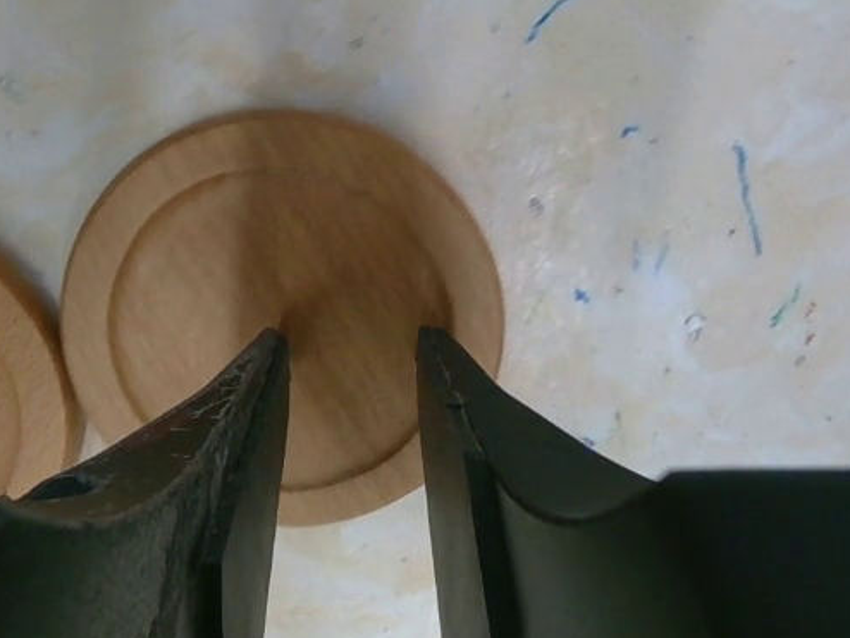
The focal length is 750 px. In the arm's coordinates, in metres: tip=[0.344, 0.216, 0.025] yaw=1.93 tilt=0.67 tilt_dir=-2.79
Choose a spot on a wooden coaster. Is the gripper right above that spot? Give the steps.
Wooden coaster: pixel (283, 224)
Where the gripper would land: (358, 334)
Gap right in the picture ≈ -0.015 m
Gap up in the picture ≈ 0.024 m
Picture right, in the arm's axes = (cos(yaw), sin(yaw)) = (cos(1.93), sin(1.93)) = (-0.352, 0.936)
Picture up, in the arm's axes = (-sin(yaw), cos(yaw)) = (-0.936, -0.352)
Move = gap right · picture right + gap up · picture up = -0.015 · (-0.352, 0.936) + 0.024 · (-0.936, -0.352) = (-0.017, -0.022) m
Goal = tip + move = (0.344, 0.216) + (-0.017, -0.022) = (0.327, 0.194) m
Distance to move = √((-0.017)² + (-0.022)²) = 0.028 m
Lined up (within 0.02 m)? 0.028 ≥ 0.02, so no
